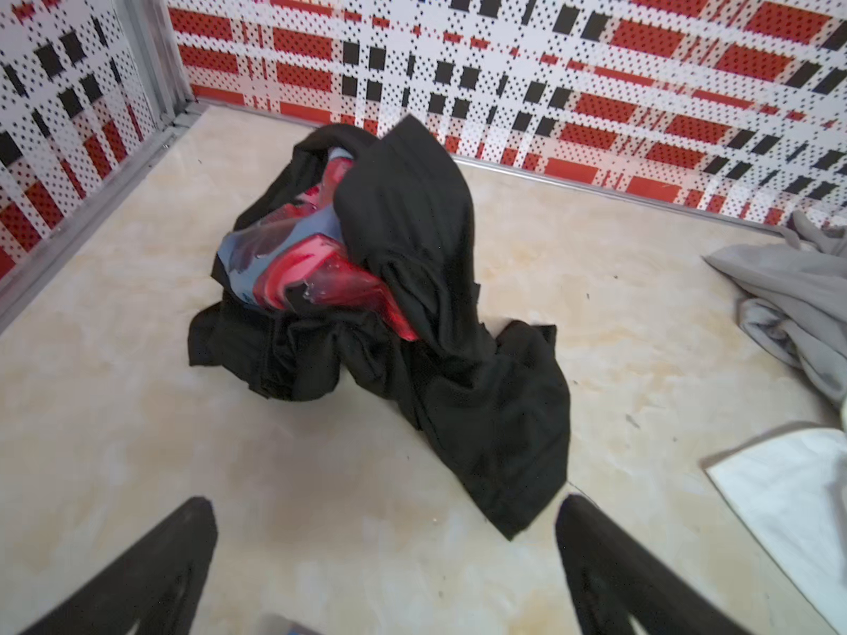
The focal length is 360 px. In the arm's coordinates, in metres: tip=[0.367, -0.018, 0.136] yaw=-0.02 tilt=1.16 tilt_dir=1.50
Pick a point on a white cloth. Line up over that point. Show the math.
White cloth: pixel (803, 486)
Going straight down, the gripper lands at: (356, 574)
Offset right in the image ≈ 0.314 m
Offset up in the image ≈ 0.048 m
Image right, in the arm's axes = (cos(yaw), sin(yaw)) = (cos(-0.02), sin(-0.02)) = (1.000, -0.020)
Image up, in the arm's axes = (-sin(yaw), cos(yaw)) = (0.020, 1.000)
Move = offset right × image right + offset up × image up = 0.314 × (1.000, -0.020) + 0.048 × (0.020, 1.000) = (0.315, 0.042) m
New position = tip + move = (0.367, -0.018) + (0.315, 0.042) = (0.682, 0.024) m
Distance to move = √(0.315² + 0.042²) = 0.318 m
Lined up already (within 0.02 m)? 0.318 ≥ 0.02, so no
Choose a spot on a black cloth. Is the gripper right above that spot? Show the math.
Black cloth: pixel (481, 391)
Going straight down, the gripper lands at: (356, 574)
Offset right in the image ≈ 0.075 m
Offset up in the image ≈ 0.089 m
Image right, in the arm's axes = (cos(yaw), sin(yaw)) = (cos(-0.02), sin(-0.02)) = (1.000, -0.020)
Image up, in the arm's axes = (-sin(yaw), cos(yaw)) = (0.020, 1.000)
Move = offset right × image right + offset up × image up = 0.075 × (1.000, -0.020) + 0.089 × (0.020, 1.000) = (0.077, 0.087) m
New position = tip + move = (0.367, -0.018) + (0.077, 0.087) = (0.444, 0.069) m
Distance to move = √(0.077² + 0.087²) = 0.116 m
Lined up (within 0.02 m)? 0.116 ≥ 0.02, so no
